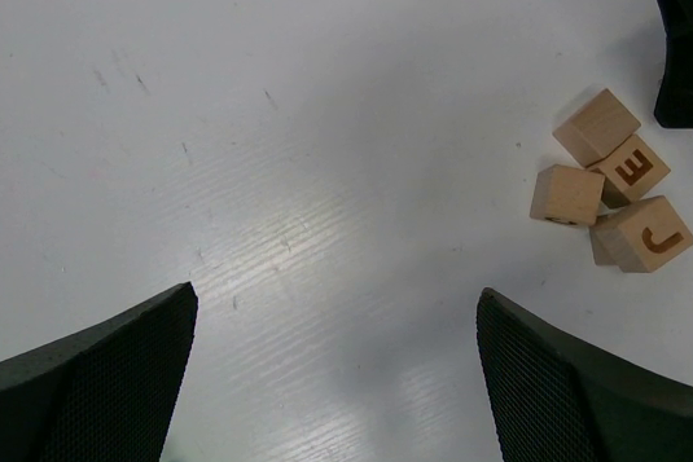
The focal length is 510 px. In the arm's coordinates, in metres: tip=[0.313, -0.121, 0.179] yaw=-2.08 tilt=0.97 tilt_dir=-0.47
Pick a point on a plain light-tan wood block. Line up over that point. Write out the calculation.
Plain light-tan wood block: at (592, 133)
Going straight down, the gripper lands at: (360, 287)
Offset right in the picture ≈ 0.133 m
Offset up in the picture ≈ 0.089 m
Picture right, in the arm's axes = (cos(yaw), sin(yaw)) = (cos(-2.08), sin(-2.08)) = (-0.487, -0.873)
Picture up, in the arm's axes = (-sin(yaw), cos(yaw)) = (0.873, -0.487)
Move = offset right × picture right + offset up × picture up = 0.133 × (-0.487, -0.873) + 0.089 × (0.873, -0.487) = (0.013, -0.159) m
New position = tip + move = (0.313, -0.121) + (0.013, -0.159) = (0.326, -0.280) m
Distance to move = √(0.013² + (-0.159)²) = 0.160 m
Lined up before moving (within 0.02 m)? 0.160 ≥ 0.02, so no
